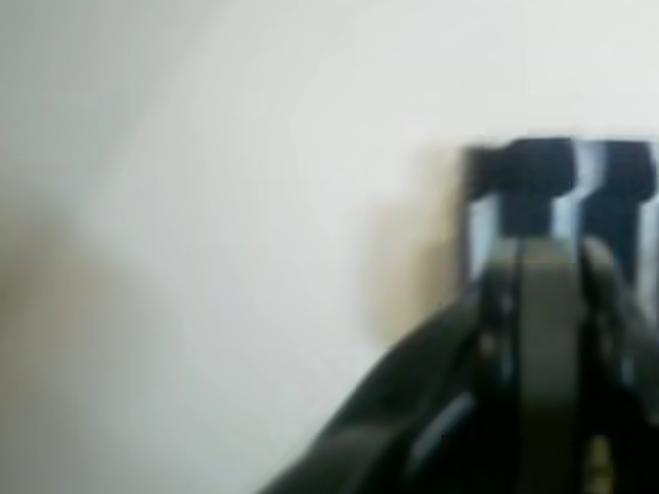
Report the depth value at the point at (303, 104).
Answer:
Approx. 26.8 centimetres.
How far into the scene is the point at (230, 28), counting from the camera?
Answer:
Approx. 28.1 centimetres.
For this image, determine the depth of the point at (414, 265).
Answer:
Approx. 24.7 centimetres.
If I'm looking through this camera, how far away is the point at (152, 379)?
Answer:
Approx. 26.9 centimetres.
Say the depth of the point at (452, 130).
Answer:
Approx. 25.0 centimetres.
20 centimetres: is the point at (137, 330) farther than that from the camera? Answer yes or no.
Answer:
Yes.
